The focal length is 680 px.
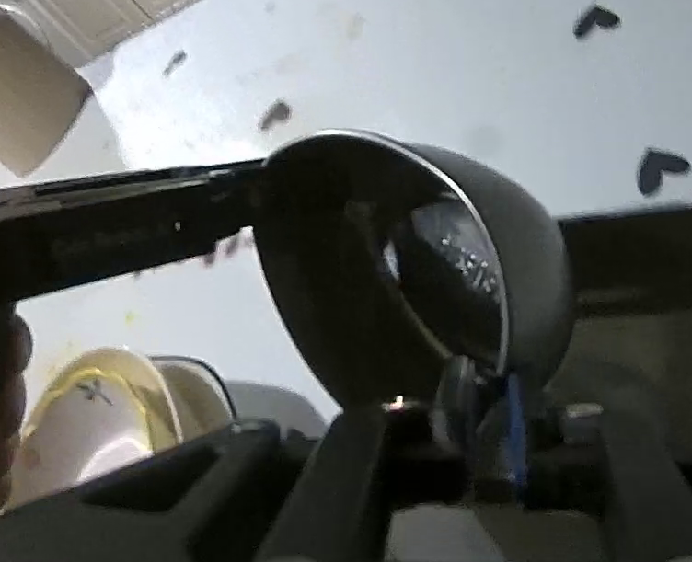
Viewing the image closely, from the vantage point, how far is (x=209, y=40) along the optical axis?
25.86 inches

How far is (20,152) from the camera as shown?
27.19 inches

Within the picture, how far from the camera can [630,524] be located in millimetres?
61

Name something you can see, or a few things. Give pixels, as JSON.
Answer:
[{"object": "cream bowl", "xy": [98, 426]}]

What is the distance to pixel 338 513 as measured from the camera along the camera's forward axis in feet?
0.224

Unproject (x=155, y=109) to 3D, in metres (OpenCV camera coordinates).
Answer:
(-0.196, -0.164, 0.651)

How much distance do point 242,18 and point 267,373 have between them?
40.3 cm

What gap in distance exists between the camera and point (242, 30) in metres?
0.619

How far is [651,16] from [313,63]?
0.266 metres

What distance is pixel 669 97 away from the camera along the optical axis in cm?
31.0

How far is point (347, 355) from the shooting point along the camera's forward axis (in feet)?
0.621

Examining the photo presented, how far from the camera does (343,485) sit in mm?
74

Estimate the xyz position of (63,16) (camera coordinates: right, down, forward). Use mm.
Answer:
(-1300, -1112, 2688)
